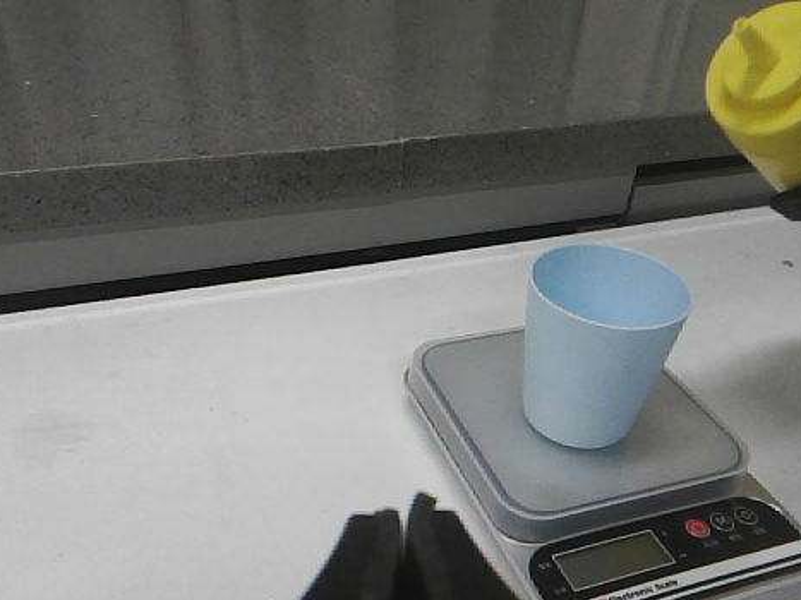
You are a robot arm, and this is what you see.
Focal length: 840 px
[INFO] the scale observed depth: 397mm
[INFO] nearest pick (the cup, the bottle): The bottle
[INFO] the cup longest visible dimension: 101mm
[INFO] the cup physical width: 67mm
